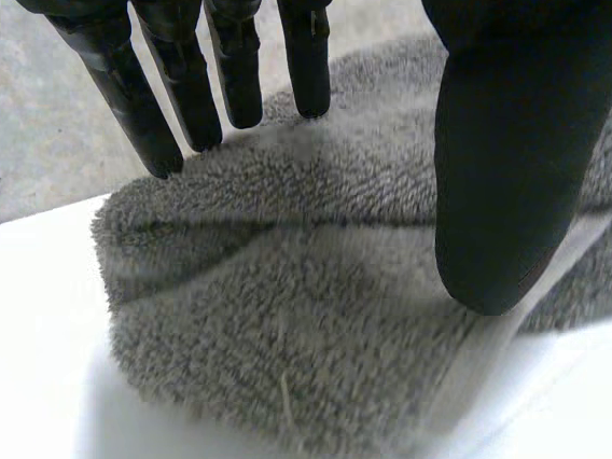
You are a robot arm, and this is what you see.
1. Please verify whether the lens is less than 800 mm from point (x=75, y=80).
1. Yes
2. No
1
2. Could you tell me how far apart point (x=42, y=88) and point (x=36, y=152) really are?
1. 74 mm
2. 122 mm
1
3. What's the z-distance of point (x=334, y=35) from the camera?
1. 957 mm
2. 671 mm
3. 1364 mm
2
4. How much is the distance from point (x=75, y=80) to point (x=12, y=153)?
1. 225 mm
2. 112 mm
2
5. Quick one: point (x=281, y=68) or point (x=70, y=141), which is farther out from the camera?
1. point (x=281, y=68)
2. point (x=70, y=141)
1
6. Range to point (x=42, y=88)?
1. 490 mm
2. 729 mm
1
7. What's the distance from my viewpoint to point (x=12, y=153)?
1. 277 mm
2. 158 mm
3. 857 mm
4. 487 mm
4
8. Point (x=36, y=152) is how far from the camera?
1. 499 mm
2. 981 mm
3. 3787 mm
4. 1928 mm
1
